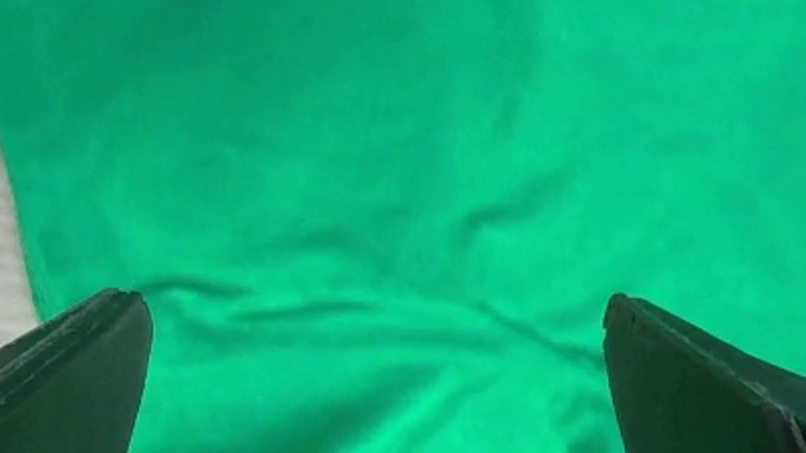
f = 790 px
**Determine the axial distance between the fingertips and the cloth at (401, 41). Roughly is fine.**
About 9 centimeters, forward only.

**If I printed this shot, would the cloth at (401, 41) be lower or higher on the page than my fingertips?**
The cloth at (401, 41) is higher in the shot.

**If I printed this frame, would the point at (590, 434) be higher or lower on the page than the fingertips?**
In the frame, the point at (590, 434) appears lower than the fingertips.

